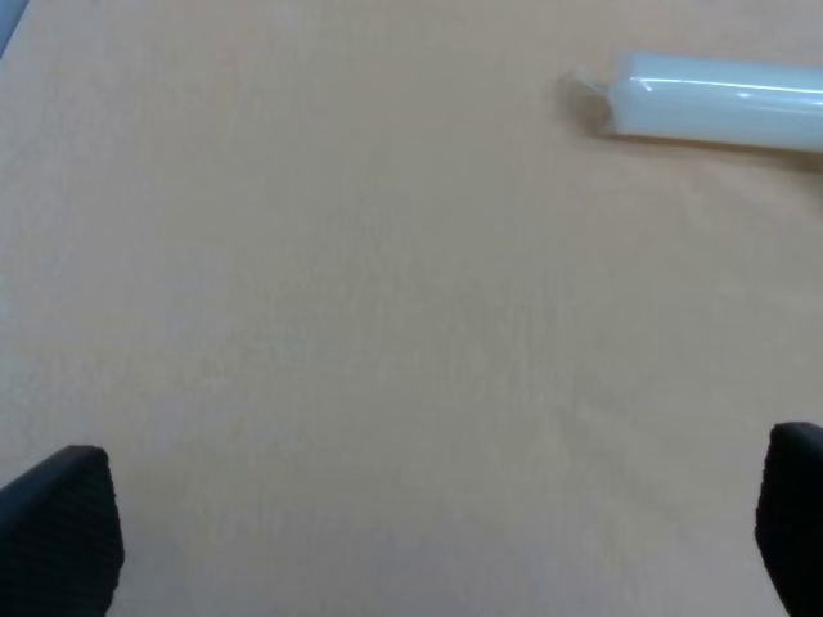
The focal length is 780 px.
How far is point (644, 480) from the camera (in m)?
0.369
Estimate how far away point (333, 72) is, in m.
0.501
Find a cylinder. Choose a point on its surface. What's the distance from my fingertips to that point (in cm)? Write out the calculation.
Where the fingertips would meet: pixel (439, 492), depth: about 12.0 cm
Cylinder: pixel (720, 102), depth: about 45.1 cm
Forward = object depth - fingertip depth = 45.1 - 12.0 = 33.1 cm
Right of the fingertips: about 17.0 cm
Down from the fingertips: about -14.7 cm
Total distance = sqrt(forward^2 + right^2 + down^2) = sqrt(33.1^2 + 17.0^2 + (-14.7)^2) = 40.0 cm
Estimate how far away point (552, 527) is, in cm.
35.4
